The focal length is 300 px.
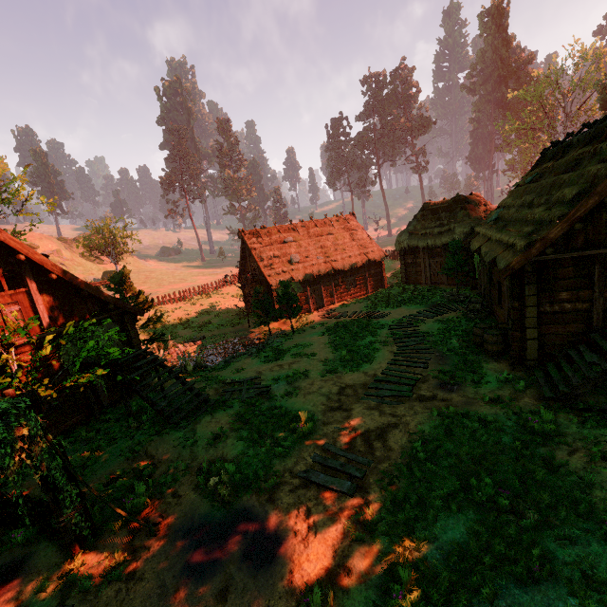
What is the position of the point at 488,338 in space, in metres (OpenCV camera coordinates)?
(6.93, 1.29, 11.34)

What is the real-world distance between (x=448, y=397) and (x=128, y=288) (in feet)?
55.0

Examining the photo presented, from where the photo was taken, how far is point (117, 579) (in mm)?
5645

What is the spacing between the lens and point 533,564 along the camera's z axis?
4625 millimetres

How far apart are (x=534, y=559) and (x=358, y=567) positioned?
2690 mm

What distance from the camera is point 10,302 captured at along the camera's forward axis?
10367 millimetres

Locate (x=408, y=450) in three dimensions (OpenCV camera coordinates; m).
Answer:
(2.53, 3.54, 7.33)

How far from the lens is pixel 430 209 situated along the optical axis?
24047 millimetres

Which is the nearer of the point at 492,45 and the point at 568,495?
the point at 568,495

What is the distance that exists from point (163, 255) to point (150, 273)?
26230mm

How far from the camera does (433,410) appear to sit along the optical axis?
8367 millimetres

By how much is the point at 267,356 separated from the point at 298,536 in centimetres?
1104

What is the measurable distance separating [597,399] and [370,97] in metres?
76.7

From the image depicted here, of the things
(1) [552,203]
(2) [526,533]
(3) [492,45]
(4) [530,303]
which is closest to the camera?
(2) [526,533]

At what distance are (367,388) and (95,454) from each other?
9.00 metres

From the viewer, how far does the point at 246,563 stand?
5516 millimetres

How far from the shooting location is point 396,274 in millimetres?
32344

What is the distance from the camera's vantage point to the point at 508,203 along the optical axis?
16469 millimetres

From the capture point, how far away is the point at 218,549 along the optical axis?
231 inches

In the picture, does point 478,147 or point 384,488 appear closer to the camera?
point 384,488

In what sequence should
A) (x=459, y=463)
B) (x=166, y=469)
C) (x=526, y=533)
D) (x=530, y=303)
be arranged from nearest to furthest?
(x=526, y=533) → (x=459, y=463) → (x=166, y=469) → (x=530, y=303)

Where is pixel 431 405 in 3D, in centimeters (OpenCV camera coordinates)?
(381, 304, 906)

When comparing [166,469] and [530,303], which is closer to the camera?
[166,469]
